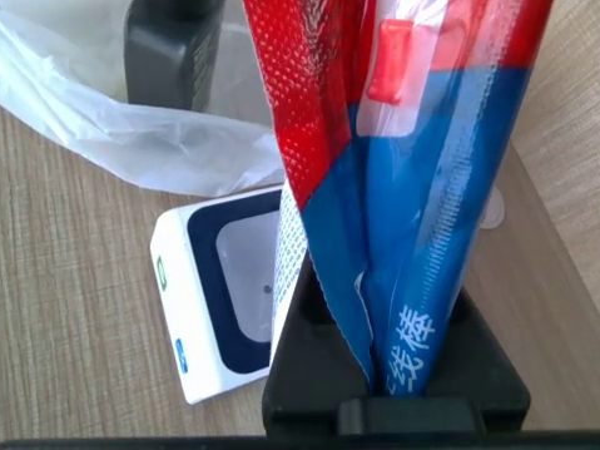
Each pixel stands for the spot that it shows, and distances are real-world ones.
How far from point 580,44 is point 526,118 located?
0.229 ft

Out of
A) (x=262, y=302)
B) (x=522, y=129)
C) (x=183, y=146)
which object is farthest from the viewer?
(x=522, y=129)

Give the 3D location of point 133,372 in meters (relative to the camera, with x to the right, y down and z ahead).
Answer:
(-0.083, 0.074, 0.211)

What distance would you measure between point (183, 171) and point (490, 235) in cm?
24.8

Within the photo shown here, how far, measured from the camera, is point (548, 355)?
29.8cm

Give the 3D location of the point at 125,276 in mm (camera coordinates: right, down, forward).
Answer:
(-94, 28, 228)

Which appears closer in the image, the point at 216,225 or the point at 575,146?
the point at 216,225

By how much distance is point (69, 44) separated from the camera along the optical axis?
0.860 feet

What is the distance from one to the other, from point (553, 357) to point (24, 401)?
335 millimetres

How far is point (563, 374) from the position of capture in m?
0.294

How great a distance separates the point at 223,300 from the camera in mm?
187

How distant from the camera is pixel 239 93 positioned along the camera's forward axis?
297 mm

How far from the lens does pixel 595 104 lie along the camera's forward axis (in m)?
0.294

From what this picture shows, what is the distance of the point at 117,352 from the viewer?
212 mm

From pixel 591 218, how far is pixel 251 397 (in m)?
0.287

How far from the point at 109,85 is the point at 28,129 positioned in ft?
0.173

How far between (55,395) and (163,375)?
4.7cm

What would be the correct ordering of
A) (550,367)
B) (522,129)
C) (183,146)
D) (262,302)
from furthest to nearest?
(522,129)
(550,367)
(183,146)
(262,302)

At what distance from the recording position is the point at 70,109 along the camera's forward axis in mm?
206

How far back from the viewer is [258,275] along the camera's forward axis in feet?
0.630

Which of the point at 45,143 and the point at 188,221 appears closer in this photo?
the point at 188,221

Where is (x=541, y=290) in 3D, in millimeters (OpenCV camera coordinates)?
(199, 53, 321)

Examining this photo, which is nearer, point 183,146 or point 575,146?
point 183,146
